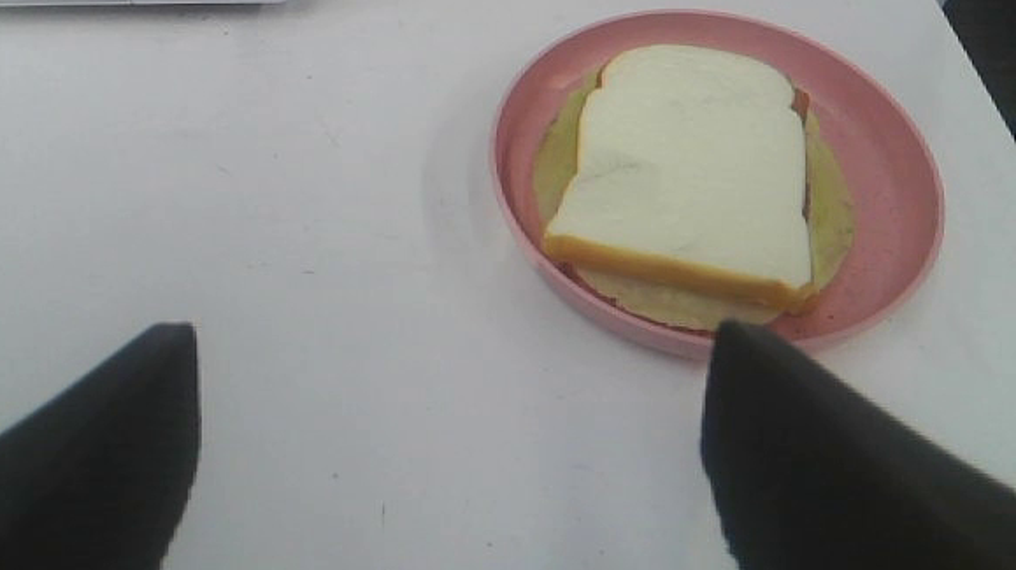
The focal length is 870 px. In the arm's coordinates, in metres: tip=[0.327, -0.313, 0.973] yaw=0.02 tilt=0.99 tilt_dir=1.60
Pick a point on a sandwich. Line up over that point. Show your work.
Sandwich: pixel (692, 171)
Where the gripper would land: below the image
Error right in the image ~ 0.108 m
Error up in the image ~ 0.179 m
Image right, in the arm's axes = (cos(yaw), sin(yaw)) = (cos(0.02), sin(0.02)) = (1.000, 0.020)
Image up, in the arm's axes = (-sin(yaw), cos(yaw)) = (-0.020, 1.000)
Move = error right * image right + error up * image up = 0.108 * (1.000, 0.020) + 0.179 * (-0.020, 1.000) = (0.104, 0.181) m
Target = tip + move = (0.327, -0.313) + (0.104, 0.181) = (0.431, -0.132) m
Distance to move = sqrt(0.104**2 + 0.181**2) = 0.209 m
Lined up before moving (within 0.02 m)? 0.209 >= 0.02, so no
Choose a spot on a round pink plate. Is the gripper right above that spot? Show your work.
Round pink plate: pixel (894, 146)
Where the gripper would land: below the image
Error right in the image ~ 0.220 m
Error up in the image ~ 0.214 m
Image right, in the arm's axes = (cos(yaw), sin(yaw)) = (cos(0.02), sin(0.02)) = (1.000, 0.020)
Image up, in the arm's axes = (-sin(yaw), cos(yaw)) = (-0.020, 1.000)
Move = error right * image right + error up * image up = 0.220 * (1.000, 0.020) + 0.214 * (-0.020, 1.000) = (0.216, 0.218) m
Target = tip + move = (0.327, -0.313) + (0.216, 0.218) = (0.543, -0.095) m
Distance to move = sqrt(0.216**2 + 0.218**2) = 0.307 m
Lined up (within 0.02 m)? 0.307 >= 0.02, so no
